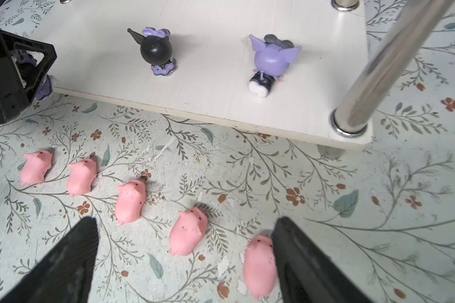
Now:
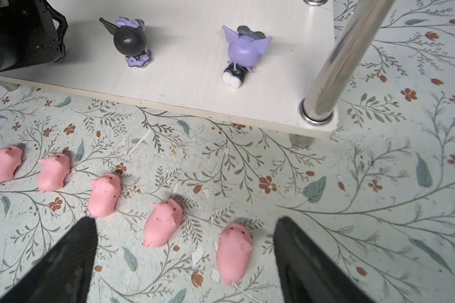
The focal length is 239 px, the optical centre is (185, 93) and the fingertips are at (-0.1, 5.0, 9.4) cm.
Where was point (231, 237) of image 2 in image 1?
[258, 250]
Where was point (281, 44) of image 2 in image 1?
[309, 52]
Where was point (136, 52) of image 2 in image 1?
[161, 61]
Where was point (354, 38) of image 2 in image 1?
[396, 50]
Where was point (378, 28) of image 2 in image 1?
[424, 40]
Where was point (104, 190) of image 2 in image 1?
[130, 196]
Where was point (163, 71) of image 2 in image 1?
[188, 80]
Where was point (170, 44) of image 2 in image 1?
[194, 51]
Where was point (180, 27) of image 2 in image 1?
[204, 35]
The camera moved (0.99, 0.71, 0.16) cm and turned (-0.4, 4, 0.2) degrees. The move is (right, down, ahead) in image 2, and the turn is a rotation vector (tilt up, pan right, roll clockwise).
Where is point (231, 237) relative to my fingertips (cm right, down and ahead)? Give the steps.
In image 1: (258, 250)
Lens distortion: small
Corrected for the turn = (258, 250) rotated by (0.4, -4, -0.2) degrees = (240, 245)
Parallax in x = 240 - 231 = 9 px, too small to triangulate
Depth by eye ≈ 22.9 cm
Right of the camera ≈ 4.4 cm
Down from the camera ≈ 13.0 cm
From the fingertips = (right, down, depth) - fingertips = (4.4, 13.0, 22.9) - (-0.1, 5.0, 9.4) = (4.5, 8.0, 13.5) cm
Between the fingers? no
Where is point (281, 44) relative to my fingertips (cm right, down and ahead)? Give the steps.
In image 1: (309, 52)
Lens distortion: small
Corrected for the turn = (309, 52) rotated by (0.4, -4, -0.2) degrees = (289, 51)
Parallax in x = 289 - 281 = 8 px, too small to triangulate
Depth by eye ≈ 28.1 cm
Right of the camera ≈ 11.2 cm
Down from the camera ≈ -5.4 cm
From the fingertips = (right, down, depth) - fingertips = (11.2, -5.4, 28.1) - (-0.1, 5.0, 9.4) = (11.3, -10.4, 18.7) cm
Between the fingers? no
